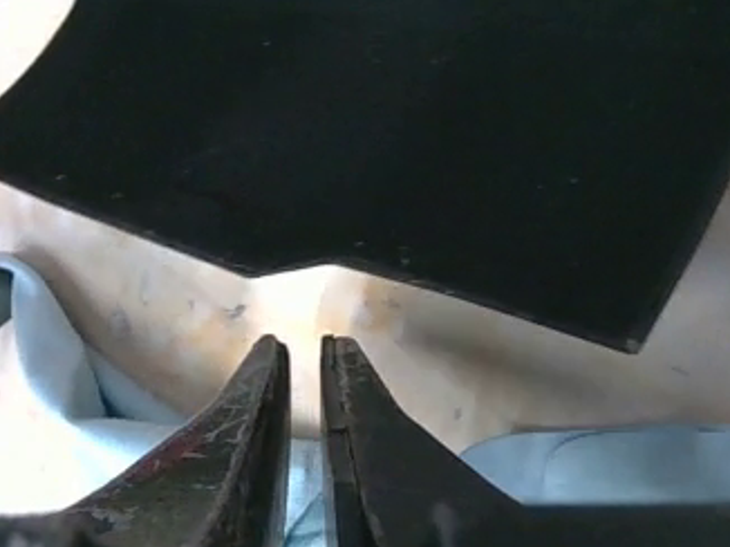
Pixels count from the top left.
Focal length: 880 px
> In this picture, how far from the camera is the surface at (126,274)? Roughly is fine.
21 centimeters
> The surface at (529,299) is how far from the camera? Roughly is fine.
10 centimeters
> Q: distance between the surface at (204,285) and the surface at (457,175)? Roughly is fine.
8 centimeters
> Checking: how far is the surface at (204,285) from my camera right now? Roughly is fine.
19 centimeters
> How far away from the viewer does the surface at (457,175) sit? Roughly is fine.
12 centimeters
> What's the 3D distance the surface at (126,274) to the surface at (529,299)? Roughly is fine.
13 centimeters
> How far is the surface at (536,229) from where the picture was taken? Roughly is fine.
11 centimeters
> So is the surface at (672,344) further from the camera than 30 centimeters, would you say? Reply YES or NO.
NO
